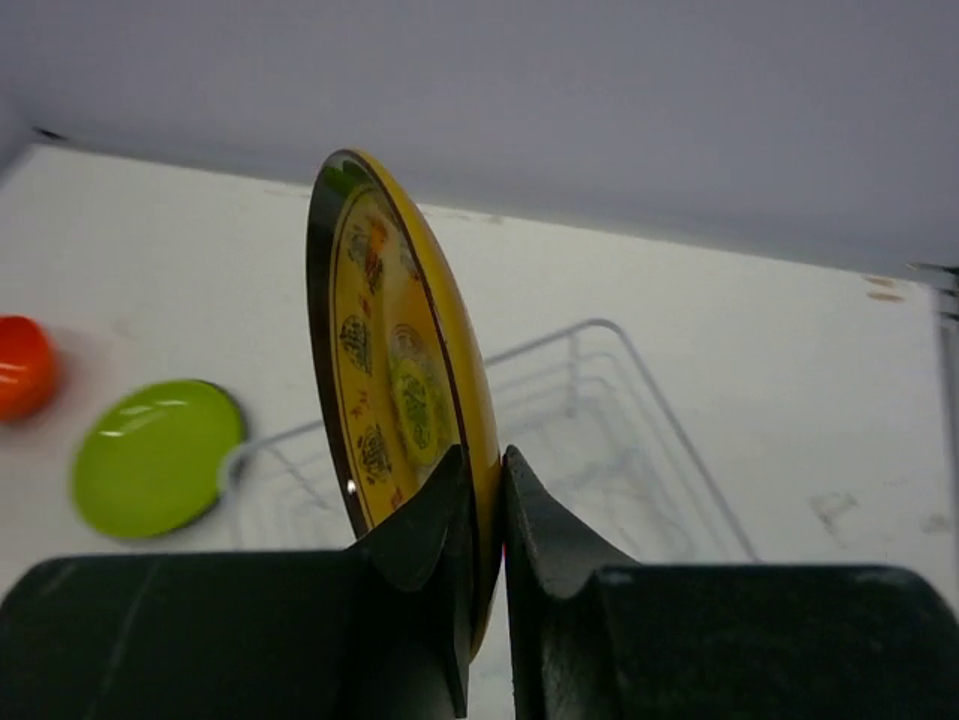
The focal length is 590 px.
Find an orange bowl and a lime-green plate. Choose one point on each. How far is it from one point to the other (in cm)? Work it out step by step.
Orange bowl: at (27, 363), depth ≈ 57.2 cm
Lime-green plate: at (147, 458), depth ≈ 52.8 cm
Gap in the image plane ≈ 16.8 cm
Depth gap = 57.2 - 52.8 = 4.4 cm
Distance = √(gap in the image plane² + depth gap²) = √(16.8² + 4.4²) = 17.4 cm
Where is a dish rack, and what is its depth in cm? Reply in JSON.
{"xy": [580, 404], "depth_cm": 53.8}
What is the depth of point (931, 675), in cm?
3.0
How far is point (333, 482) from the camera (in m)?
0.52
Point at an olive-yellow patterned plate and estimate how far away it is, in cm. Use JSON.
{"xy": [400, 378], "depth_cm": 20.4}
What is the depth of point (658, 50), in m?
0.48
